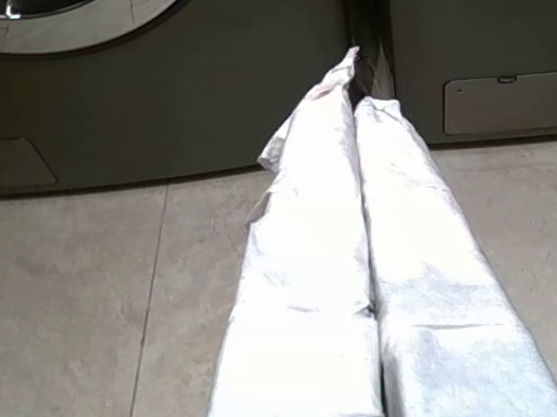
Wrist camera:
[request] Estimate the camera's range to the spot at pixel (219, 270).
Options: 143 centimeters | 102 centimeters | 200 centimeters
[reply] 102 centimeters
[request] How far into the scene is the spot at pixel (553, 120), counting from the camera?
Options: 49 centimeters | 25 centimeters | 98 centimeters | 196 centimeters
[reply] 98 centimeters
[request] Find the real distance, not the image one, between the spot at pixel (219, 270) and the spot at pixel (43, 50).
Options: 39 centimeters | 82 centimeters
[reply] 39 centimeters
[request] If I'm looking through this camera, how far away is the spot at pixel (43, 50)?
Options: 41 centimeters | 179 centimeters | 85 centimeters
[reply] 85 centimeters
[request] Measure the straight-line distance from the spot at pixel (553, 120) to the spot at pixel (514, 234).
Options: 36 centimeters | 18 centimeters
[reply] 18 centimeters
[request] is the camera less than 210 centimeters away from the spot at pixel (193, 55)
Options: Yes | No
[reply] Yes
